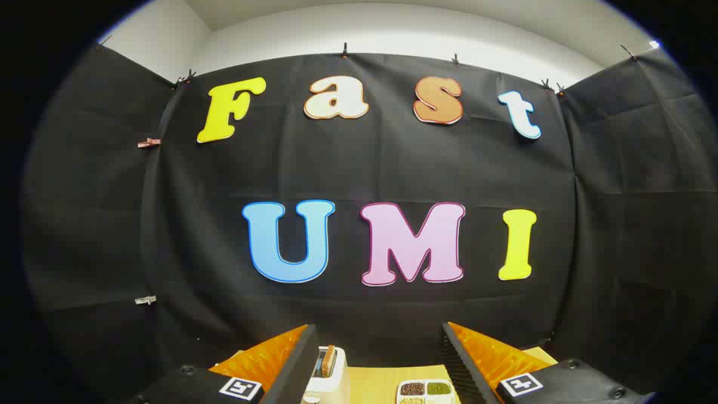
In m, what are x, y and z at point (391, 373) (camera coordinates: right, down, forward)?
(0.088, 0.604, 0.584)

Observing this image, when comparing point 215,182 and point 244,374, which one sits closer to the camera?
point 244,374

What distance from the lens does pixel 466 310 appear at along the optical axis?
712 mm

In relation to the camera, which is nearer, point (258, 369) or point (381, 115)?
point (258, 369)

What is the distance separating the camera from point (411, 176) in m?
0.773

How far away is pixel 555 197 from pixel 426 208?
0.589 m

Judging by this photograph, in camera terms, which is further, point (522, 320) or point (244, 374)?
point (522, 320)

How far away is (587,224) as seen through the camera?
70.7 cm

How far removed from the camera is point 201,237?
0.735m

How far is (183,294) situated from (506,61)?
6.340 feet

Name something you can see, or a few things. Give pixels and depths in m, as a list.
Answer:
- cream toaster (328,385): 0.369 m
- white divided dish (425,394): 0.441 m

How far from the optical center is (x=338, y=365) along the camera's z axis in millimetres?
456

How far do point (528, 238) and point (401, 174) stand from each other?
1.811 ft

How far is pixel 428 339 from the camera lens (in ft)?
2.282

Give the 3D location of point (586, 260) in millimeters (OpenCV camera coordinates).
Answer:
(951, 249, 680)

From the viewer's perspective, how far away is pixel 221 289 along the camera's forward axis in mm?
711

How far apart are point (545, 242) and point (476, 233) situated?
1.119 ft

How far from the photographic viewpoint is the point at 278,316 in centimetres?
70.3
